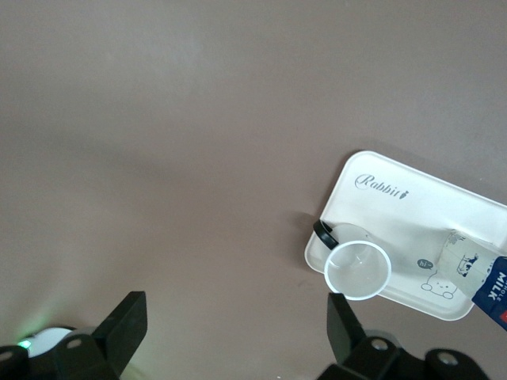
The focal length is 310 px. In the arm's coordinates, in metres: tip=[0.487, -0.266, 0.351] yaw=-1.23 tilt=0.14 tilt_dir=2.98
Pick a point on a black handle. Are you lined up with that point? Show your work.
Black handle: pixel (322, 229)
Going straight down, the gripper lands at: (264, 185)
Gap right in the picture ≈ 0.090 m
Gap up in the picture ≈ -0.055 m
Picture right, in the arm's axes = (cos(yaw), sin(yaw)) = (cos(-1.23), sin(-1.23)) = (0.334, -0.942)
Picture up, in the arm's axes = (-sin(yaw), cos(yaw)) = (0.942, 0.334)
Move = gap right × picture right + gap up × picture up = 0.090 × (0.334, -0.942) + (-0.055) × (0.942, 0.334) = (-0.022, -0.103) m
Target = tip + move = (0.487, -0.266) + (-0.022, -0.103) = (0.465, -0.369) m
Length of the move = √((-0.022)² + (-0.103)²) = 0.105 m
Lined up (within 0.02 m)? 0.105 ≥ 0.02, so no
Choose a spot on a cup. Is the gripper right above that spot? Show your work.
Cup: pixel (358, 264)
Going straight down, the gripper lands at: (264, 185)
Gap right in the picture ≈ 0.162 m
Gap up in the picture ≈ -0.141 m
Picture right, in the arm's axes = (cos(yaw), sin(yaw)) = (cos(-1.23), sin(-1.23)) = (0.334, -0.942)
Picture up, in the arm's axes = (-sin(yaw), cos(yaw)) = (0.942, 0.334)
Move = gap right × picture right + gap up × picture up = 0.162 × (0.334, -0.942) + (-0.141) × (0.942, 0.334) = (-0.079, -0.200) m
Target = tip + move = (0.487, -0.266) + (-0.079, -0.200) = (0.408, -0.466) m
Length of the move = √((-0.079)² + (-0.200)²) = 0.215 m
Lined up (within 0.02 m)? 0.215 ≥ 0.02, so no
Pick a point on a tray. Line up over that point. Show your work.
Tray: pixel (409, 209)
Going straight down, the gripper lands at: (264, 185)
Gap right in the picture ≈ 0.239 m
Gap up in the picture ≈ -0.041 m
Picture right, in the arm's axes = (cos(yaw), sin(yaw)) = (cos(-1.23), sin(-1.23)) = (0.334, -0.942)
Picture up, in the arm's axes = (-sin(yaw), cos(yaw)) = (0.942, 0.334)
Move = gap right × picture right + gap up × picture up = 0.239 × (0.334, -0.942) + (-0.041) × (0.942, 0.334) = (0.041, -0.239) m
Target = tip + move = (0.487, -0.266) + (0.041, -0.239) = (0.528, -0.505) m
Length of the move = √(0.041² + (-0.239)²) = 0.242 m
Lined up before the move (within 0.02 m)? 0.242 ≥ 0.02, so no
